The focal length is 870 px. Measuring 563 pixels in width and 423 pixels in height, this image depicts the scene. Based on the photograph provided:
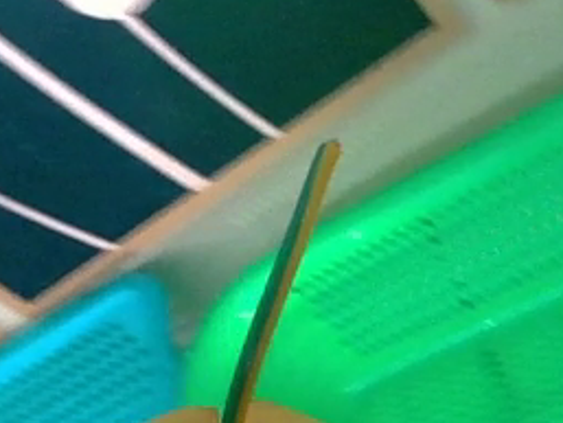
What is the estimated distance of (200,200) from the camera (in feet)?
1.708

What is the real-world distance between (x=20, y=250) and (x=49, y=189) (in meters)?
0.053

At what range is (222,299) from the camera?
1.551 feet

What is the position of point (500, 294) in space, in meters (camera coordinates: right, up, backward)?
(0.113, -0.042, -0.469)

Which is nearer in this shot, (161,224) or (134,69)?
(134,69)

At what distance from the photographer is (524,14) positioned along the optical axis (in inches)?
18.60

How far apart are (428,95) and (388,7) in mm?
63

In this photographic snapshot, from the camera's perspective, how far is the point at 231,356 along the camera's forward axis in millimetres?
465

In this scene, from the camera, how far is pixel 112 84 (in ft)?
1.480

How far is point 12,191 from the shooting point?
1.599 feet

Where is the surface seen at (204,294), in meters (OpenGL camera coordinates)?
(-0.051, -0.053, -0.570)

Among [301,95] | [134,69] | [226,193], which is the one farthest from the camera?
[226,193]

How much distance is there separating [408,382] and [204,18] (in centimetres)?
22.6

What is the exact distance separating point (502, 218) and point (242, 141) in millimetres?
149

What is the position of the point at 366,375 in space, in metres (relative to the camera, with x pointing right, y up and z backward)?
(0.047, -0.091, -0.502)

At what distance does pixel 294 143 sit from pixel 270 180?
29mm

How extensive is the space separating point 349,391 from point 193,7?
0.231m

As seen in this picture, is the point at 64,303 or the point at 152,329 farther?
the point at 64,303

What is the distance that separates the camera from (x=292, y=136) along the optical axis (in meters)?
0.500

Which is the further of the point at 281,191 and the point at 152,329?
the point at 281,191

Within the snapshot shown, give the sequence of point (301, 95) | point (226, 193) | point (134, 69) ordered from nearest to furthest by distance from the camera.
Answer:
1. point (134, 69)
2. point (301, 95)
3. point (226, 193)

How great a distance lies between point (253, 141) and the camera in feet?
1.631

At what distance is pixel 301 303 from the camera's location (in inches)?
18.67
